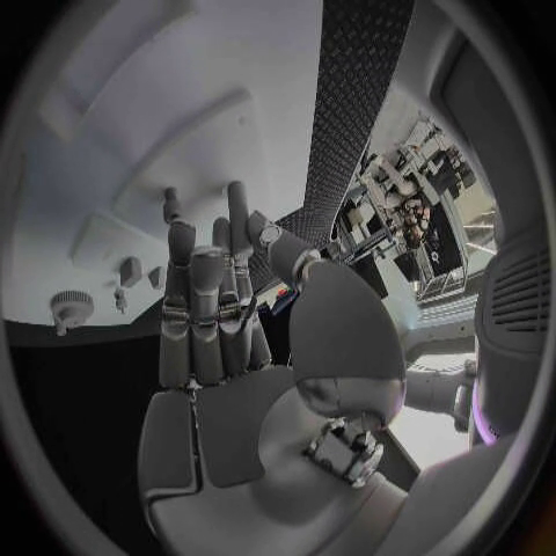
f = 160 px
### What's the depth of the surface at x=321, y=235 in this frame? (in inches)
16.2 inches

### Judge whether the surface at x=329, y=212 lies more than 30 inches away from the camera.
No

### Can you tell me whether the surface at x=313, y=170 or the surface at x=311, y=209 is closer to the camera?
The surface at x=313, y=170

### How much is the distance from the surface at x=321, y=235 to the surface at x=313, y=170? (in inches)
10.1 inches

